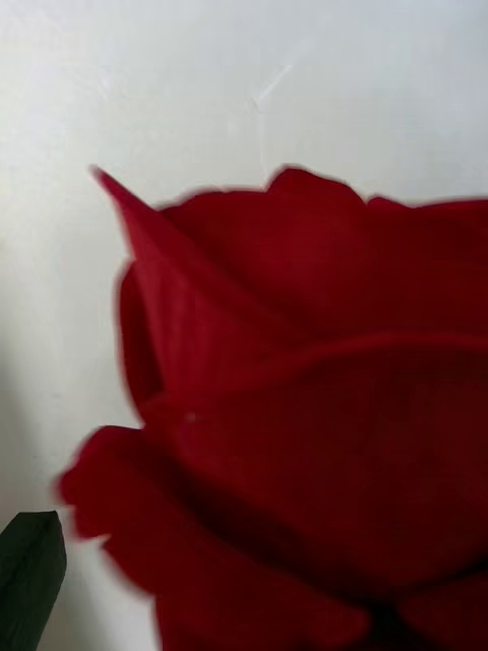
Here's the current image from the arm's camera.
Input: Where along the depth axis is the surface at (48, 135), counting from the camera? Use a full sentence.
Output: In camera coordinates, the surface at (48, 135) has a depth of 0.10 m.
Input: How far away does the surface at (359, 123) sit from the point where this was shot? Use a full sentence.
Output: In this image, the depth of the surface at (359, 123) is roughly 0.09 m.
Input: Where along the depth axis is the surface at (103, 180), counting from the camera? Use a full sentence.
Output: The surface at (103, 180) appears at a camera distance of 0.10 m.
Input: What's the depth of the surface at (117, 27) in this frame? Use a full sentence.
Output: The camera is separated from the surface at (117, 27) by 0.09 m.
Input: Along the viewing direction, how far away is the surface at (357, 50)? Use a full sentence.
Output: Seen from the camera, the surface at (357, 50) lies at a depth of 0.09 m.
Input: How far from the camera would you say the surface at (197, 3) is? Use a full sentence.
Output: The distance from the camera to the surface at (197, 3) is 0.09 m.
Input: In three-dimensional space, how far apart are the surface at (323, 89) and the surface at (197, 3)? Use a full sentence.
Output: distance from the surface at (323, 89) to the surface at (197, 3) is roughly 0.03 m
